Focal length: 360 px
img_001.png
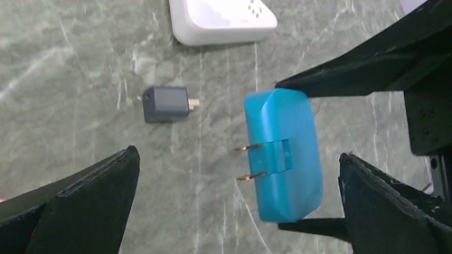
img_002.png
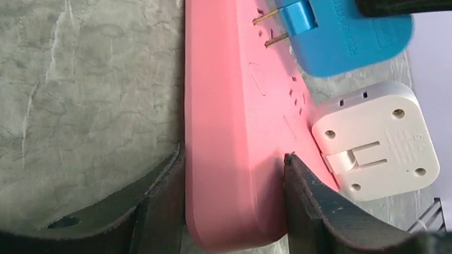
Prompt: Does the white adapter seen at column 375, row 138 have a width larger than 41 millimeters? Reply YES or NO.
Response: YES.

